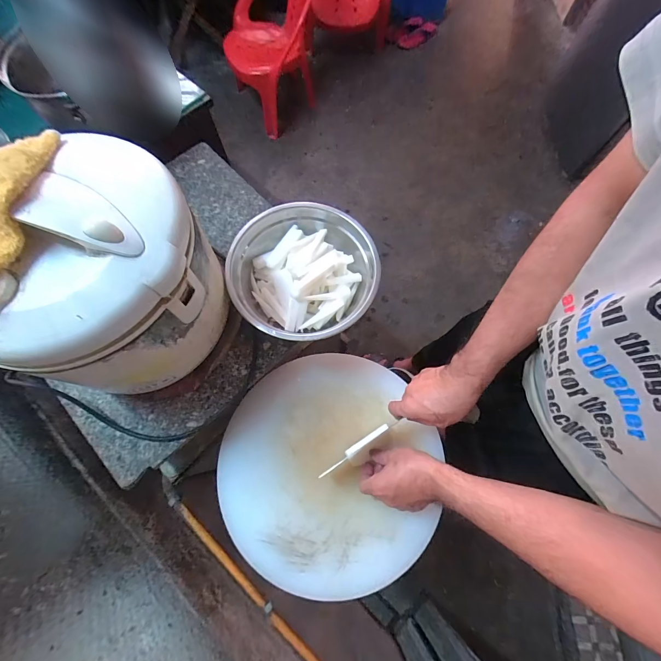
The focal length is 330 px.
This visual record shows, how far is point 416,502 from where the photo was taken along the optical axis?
44.8cm

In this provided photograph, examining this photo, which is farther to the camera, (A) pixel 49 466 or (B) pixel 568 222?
(A) pixel 49 466

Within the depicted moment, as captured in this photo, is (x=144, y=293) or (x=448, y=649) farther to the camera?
(x=448, y=649)

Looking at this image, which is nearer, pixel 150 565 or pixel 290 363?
pixel 150 565

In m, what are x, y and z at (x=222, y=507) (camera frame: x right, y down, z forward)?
(-0.169, 0.278, 0.519)

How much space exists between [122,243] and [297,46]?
6.087 feet

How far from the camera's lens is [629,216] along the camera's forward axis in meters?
0.254

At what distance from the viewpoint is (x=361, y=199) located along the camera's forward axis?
1669 mm

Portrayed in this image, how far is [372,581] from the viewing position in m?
0.481

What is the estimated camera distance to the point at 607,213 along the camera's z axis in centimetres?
29.2

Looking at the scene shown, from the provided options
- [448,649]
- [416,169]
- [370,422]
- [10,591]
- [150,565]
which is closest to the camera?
[10,591]

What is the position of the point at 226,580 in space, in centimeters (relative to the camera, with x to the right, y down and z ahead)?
(-17.3, 41.7, 55.1)

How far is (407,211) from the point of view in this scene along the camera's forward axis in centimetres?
163.3

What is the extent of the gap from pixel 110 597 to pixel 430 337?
1.234 metres

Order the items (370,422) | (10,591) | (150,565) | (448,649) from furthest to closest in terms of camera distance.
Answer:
(448,649)
(370,422)
(150,565)
(10,591)

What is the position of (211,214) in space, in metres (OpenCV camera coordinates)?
(-0.226, -0.219, 0.628)

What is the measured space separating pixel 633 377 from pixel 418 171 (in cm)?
170.4

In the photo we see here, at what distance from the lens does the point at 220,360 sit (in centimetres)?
53.4

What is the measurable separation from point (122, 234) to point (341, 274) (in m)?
0.328

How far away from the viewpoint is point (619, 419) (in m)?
0.258

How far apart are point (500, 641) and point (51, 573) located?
132.0 centimetres

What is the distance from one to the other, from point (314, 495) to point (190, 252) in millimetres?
408

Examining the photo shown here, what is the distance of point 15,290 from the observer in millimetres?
299
